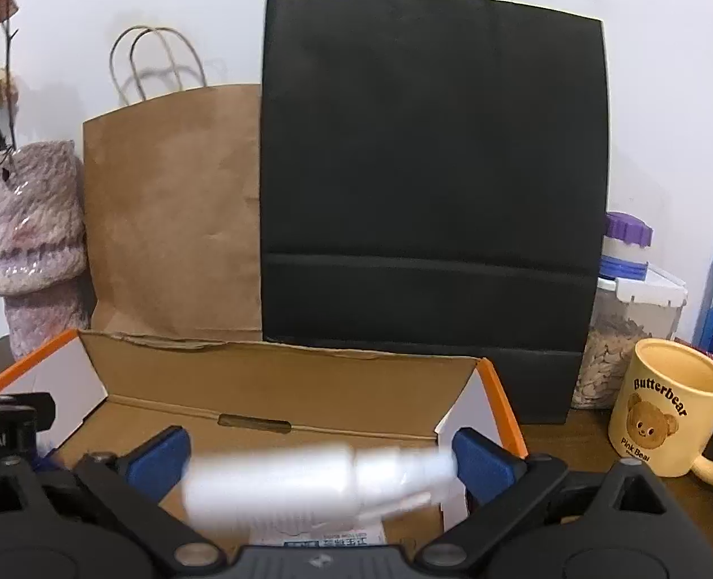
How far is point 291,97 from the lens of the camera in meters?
0.274

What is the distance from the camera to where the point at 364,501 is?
0.390 feet

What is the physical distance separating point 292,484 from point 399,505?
3.9 cm

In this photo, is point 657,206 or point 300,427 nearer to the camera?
point 300,427

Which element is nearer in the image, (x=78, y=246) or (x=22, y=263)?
(x=22, y=263)

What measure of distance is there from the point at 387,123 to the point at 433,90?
1.61 inches

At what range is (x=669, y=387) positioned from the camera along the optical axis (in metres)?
0.233

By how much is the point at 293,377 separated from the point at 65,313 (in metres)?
0.281

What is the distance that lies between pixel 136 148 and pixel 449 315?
0.316 metres

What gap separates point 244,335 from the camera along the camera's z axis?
35.9cm

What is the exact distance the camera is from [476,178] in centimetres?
27.9

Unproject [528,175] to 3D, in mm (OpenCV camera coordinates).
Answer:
(122, -82, 273)

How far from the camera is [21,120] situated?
1.267ft

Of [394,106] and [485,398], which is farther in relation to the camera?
[394,106]

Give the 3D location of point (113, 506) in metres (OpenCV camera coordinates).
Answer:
(-0.043, 0.038, 0.059)

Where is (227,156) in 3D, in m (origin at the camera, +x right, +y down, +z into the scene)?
(-0.108, -0.116, 0.337)

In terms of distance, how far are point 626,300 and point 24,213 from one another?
0.542 m

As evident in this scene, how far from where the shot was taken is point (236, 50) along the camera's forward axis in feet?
1.185

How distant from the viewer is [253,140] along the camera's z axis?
33.9 centimetres

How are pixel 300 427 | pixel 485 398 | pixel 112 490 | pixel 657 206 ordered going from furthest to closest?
pixel 657 206, pixel 300 427, pixel 485 398, pixel 112 490

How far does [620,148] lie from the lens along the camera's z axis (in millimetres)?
364

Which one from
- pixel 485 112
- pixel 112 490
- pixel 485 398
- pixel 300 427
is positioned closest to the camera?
pixel 112 490

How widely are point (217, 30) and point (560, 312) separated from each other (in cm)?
41.0
